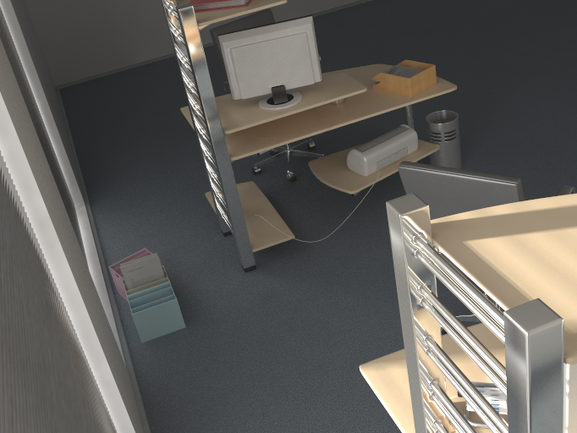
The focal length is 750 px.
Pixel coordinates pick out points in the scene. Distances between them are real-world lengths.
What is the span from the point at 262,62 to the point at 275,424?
75.3 inches

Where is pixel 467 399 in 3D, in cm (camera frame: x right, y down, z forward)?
(41, 42, 170)

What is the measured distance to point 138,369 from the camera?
3.81 metres

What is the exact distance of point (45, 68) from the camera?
6823 millimetres

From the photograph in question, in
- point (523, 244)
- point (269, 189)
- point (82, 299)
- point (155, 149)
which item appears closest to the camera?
point (523, 244)

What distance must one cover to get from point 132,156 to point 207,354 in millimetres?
2773

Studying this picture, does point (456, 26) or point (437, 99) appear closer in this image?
point (437, 99)

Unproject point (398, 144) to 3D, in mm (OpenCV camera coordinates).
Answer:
(673, -441, 4578)

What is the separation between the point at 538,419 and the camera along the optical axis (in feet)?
4.49

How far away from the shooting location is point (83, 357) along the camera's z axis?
8.53 ft

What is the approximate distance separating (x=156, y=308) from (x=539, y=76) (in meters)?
3.82

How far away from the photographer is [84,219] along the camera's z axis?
523 centimetres

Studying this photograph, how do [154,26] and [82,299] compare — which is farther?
[154,26]

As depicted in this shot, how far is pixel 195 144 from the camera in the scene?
6139 mm

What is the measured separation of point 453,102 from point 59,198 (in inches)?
145

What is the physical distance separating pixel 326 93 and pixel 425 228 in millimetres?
2577

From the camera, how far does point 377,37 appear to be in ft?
25.0

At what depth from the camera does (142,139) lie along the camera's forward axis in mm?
6413

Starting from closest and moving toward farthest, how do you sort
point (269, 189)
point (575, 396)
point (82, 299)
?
1. point (575, 396)
2. point (82, 299)
3. point (269, 189)

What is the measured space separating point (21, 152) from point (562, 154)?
3702mm

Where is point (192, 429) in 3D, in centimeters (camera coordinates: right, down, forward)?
(-43, 96, 339)

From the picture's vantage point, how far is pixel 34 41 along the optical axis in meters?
6.44

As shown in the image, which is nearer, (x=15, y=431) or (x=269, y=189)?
(x=15, y=431)
